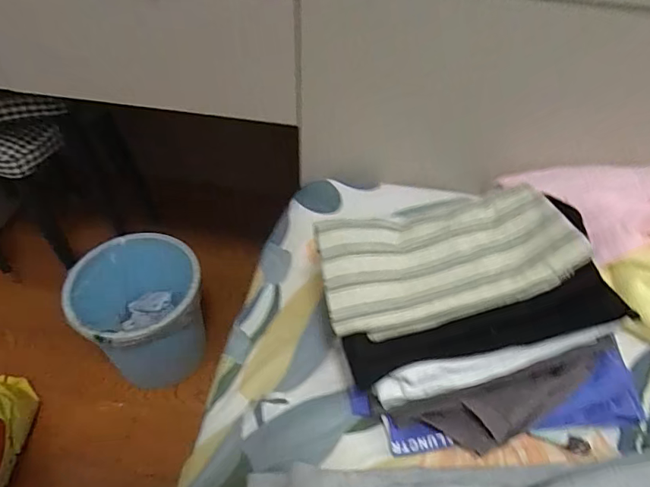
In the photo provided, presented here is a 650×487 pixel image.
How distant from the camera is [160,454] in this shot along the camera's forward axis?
3.113ft

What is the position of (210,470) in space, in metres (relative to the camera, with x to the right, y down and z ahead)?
(-0.107, 0.214, 0.438)

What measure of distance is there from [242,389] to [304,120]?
1.333ft

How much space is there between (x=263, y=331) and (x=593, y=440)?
0.344 metres

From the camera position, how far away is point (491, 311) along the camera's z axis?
1.369ft

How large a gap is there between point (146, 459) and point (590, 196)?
0.921m

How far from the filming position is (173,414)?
99.6 cm

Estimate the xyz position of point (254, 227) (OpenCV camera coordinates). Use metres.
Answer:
(-0.212, -0.047, 1.409)

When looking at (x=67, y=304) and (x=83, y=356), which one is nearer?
(x=67, y=304)

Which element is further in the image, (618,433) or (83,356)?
(83,356)

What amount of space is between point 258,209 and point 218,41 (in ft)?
2.532

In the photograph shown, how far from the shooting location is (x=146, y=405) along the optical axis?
3.297 feet

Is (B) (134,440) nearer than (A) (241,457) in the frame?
No

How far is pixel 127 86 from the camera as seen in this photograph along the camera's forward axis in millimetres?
669

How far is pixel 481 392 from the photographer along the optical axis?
0.422 meters

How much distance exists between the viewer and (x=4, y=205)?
4.347 feet

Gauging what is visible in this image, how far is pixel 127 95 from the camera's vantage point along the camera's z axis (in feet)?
2.213

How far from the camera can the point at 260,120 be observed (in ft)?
2.227

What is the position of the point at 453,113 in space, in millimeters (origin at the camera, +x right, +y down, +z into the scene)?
(189, -191, 686)

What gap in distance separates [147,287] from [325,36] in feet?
2.243

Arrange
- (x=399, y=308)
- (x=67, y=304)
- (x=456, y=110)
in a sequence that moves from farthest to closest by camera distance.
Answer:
(x=67, y=304) > (x=456, y=110) > (x=399, y=308)

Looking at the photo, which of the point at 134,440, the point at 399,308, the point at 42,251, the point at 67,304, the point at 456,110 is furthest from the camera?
the point at 42,251

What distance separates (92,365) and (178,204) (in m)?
0.501
